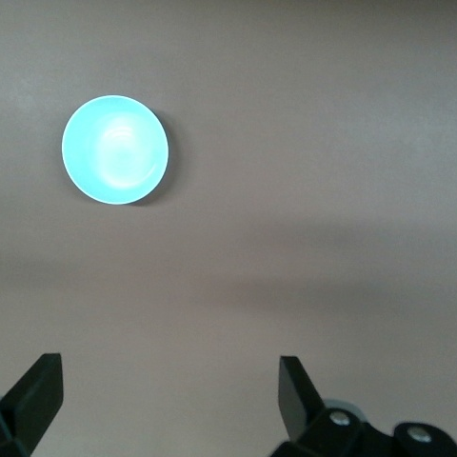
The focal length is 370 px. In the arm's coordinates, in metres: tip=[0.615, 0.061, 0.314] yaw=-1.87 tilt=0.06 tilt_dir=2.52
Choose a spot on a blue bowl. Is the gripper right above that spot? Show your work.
Blue bowl: pixel (115, 149)
Where the gripper would land: (192, 233)
Gap right in the image ≈ -0.092 m
Gap up in the image ≈ 0.108 m
Image right, in the arm's axes = (cos(yaw), sin(yaw)) = (cos(-1.87), sin(-1.87)) = (-0.295, -0.956)
Image up, in the arm's axes = (-sin(yaw), cos(yaw)) = (0.956, -0.295)
Move = gap right × image right + gap up × image up = -0.092 × (-0.295, -0.956) + 0.108 × (0.956, -0.295) = (0.130, 0.056) m
New position = tip + move = (0.615, 0.061) + (0.130, 0.056) = (0.745, 0.117) m
Length of the move = √(0.130² + 0.056²) = 0.142 m
Lined up (within 0.02 m)? 0.142 ≥ 0.02, so no
